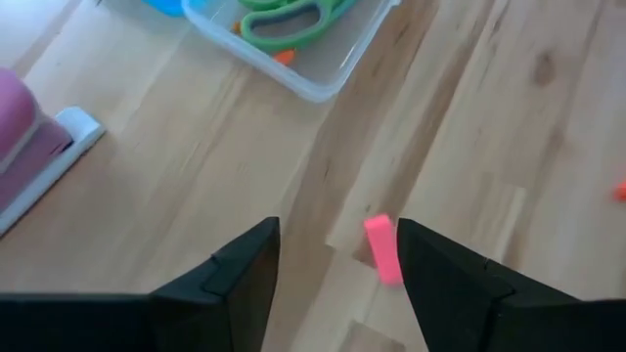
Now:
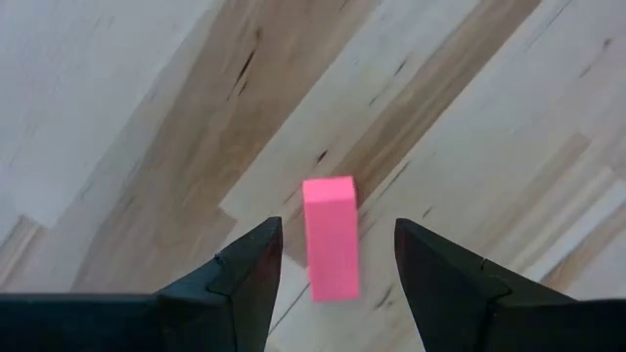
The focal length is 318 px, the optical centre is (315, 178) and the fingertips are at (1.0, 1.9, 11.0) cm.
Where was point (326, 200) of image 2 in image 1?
[377, 227]
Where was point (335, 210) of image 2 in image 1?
[382, 231]
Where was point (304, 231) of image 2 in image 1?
[370, 246]
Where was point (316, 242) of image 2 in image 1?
[378, 250]
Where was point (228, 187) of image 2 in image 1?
[328, 230]
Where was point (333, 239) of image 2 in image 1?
[385, 246]
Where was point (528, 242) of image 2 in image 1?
[484, 240]
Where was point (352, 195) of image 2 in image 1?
[389, 221]
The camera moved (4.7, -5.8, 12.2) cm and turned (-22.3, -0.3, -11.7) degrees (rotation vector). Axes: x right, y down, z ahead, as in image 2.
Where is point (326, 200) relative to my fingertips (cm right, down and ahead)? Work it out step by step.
In image 1: (377, 227)
Lens distortion: small
Without the rotation = (377, 227) rotated by (22.3, 0.3, 11.7) degrees = (381, 114)
Parallax in y = 114 - 200 = -86 px
Pixels from centre = 114 - 178 = -64 px
Depth = (focal length * move down - pixels from centre * move ahead) / parallax = (318 * (-5.8) - (-64) * 12.2) / (-86) = (-1844.4 - (-780.8)) / (-86) = -1063.6 / (-86) = 12.4 cm
Right of the camera = (x - centre x) * depth / focal length = (326 - 315) * 12.4 / 318 = 0.4 cm
Down from the camera = (y - centre y) * depth / focal length = (200 - 178) * 12.4 / 318 = 0.9 cm
From the fingertips = (right, down, depth) - fingertips = (0.4, 0.9, 12.4) - (1.0, 1.9, 11.0) = (-0.6, -1.0, 1.4) cm
Would the fingertips close on that exact spot? no
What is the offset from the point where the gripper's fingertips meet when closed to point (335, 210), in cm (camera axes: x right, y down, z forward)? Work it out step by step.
In image 1: (382, 231)
Lens distortion: small
Without the rotation = (382, 231) rotated by (22.3, 0.3, 11.7) degrees = (385, 119)
Parallax in y = 119 - 210 = -91 px
Pixels from centre = 119 - 178 = -59 px
Depth = (focal length * move down - pixels from centre * move ahead) / parallax = (318 * (-5.8) - (-59) * 12.2) / (-91) = (-1844.4 - (-719.8)) / (-91) = -1124.6 / (-91) = 12.4 cm
Right of the camera = (x - centre x) * depth / focal length = (335 - 315) * 12.4 / 318 = 0.8 cm
Down from the camera = (y - centre y) * depth / focal length = (210 - 178) * 12.4 / 318 = 1.2 cm
From the fingertips = (right, down, depth) - fingertips = (0.8, 1.2, 12.4) - (1.0, 1.9, 11.0) = (-0.2, -0.7, 1.4) cm
Would the fingertips close on that exact spot? maybe
